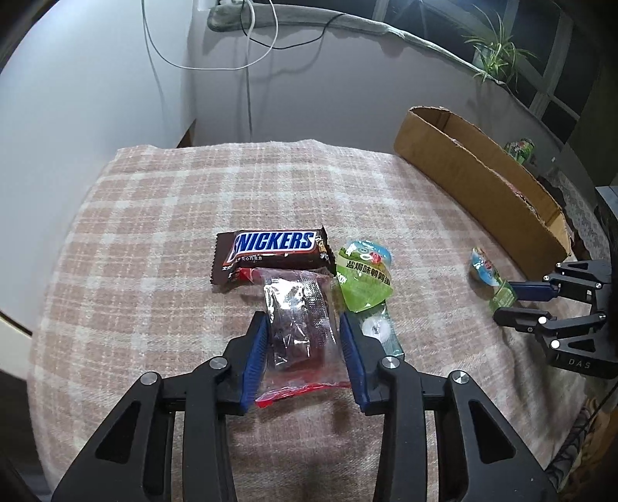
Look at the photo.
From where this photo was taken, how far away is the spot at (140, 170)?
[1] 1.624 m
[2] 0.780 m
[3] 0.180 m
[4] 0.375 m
3

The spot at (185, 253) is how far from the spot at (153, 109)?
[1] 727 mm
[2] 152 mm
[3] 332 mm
3

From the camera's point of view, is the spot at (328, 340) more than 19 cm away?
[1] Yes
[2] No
2

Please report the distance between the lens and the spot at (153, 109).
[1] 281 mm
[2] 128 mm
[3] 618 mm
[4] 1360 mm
1

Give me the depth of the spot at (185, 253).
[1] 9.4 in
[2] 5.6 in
2

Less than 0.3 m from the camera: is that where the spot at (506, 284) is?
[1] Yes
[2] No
1

